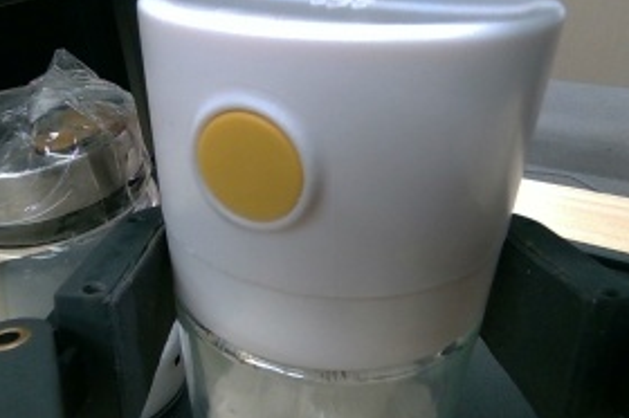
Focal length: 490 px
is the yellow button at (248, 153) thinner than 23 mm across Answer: yes
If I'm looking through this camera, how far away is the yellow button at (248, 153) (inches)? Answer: 2 in
